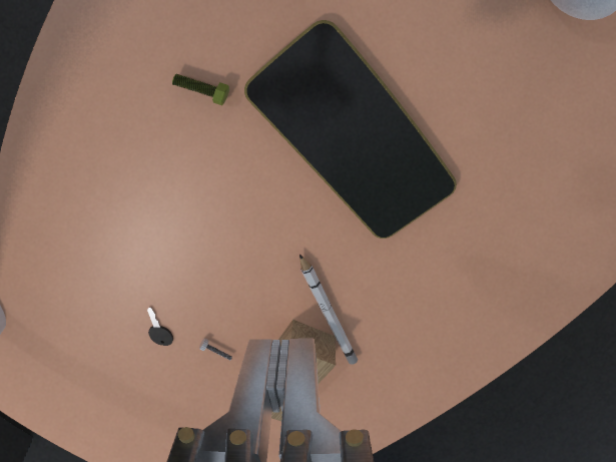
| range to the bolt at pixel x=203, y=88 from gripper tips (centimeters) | 17.8 |
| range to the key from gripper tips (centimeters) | 26.7 |
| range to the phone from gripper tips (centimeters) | 16.1 |
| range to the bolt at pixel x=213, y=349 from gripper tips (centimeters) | 25.0 |
